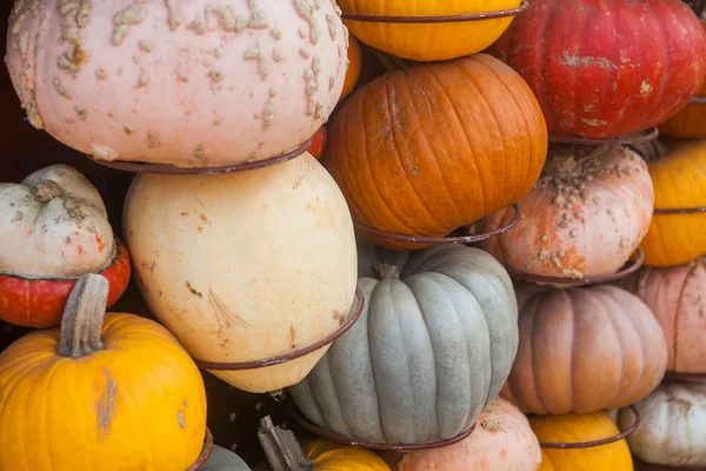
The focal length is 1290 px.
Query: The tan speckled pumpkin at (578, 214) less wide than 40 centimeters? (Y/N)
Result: Y
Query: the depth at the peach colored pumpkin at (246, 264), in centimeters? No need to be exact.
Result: 128 centimeters
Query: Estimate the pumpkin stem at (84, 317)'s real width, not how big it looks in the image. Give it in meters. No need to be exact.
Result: 0.04 meters
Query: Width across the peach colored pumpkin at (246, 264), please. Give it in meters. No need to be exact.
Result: 0.25 meters
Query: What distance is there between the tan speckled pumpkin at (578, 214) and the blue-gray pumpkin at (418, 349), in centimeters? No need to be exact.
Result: 35 centimeters
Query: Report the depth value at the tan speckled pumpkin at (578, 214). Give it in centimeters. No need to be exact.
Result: 171 centimeters
